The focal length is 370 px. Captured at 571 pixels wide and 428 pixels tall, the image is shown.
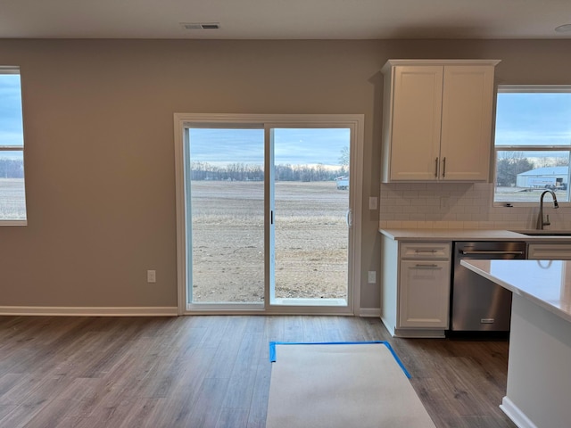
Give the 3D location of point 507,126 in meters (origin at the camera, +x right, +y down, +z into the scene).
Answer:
(2.15, -0.85, 3.54)

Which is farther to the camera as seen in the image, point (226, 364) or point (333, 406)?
point (226, 364)

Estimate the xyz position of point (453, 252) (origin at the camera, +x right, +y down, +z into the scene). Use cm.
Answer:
(139, 32, 302)

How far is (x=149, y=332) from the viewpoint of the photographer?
3240 mm

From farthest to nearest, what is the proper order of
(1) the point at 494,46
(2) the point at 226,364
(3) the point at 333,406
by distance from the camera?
(1) the point at 494,46 > (2) the point at 226,364 > (3) the point at 333,406

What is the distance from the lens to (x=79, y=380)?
2.46m

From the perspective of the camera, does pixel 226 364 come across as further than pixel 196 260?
No

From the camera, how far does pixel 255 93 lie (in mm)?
3461

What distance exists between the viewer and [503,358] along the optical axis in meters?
2.79

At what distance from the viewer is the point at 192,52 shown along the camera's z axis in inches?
135

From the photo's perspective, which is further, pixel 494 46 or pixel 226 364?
pixel 494 46

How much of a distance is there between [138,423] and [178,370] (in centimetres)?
56

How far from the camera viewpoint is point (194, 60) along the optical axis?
3.43 m

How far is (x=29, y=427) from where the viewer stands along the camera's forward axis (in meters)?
2.00

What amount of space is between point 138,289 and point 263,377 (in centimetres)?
179

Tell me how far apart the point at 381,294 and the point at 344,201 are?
38.5 inches

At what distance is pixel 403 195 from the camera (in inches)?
138

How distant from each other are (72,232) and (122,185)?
683mm

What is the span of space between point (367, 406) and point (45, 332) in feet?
9.26

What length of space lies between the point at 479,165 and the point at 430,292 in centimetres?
119

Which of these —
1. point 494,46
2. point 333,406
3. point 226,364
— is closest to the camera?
point 333,406

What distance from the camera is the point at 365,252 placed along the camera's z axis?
11.8ft

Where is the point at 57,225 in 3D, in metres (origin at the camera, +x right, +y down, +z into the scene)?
(-2.23, 0.11, 3.57)
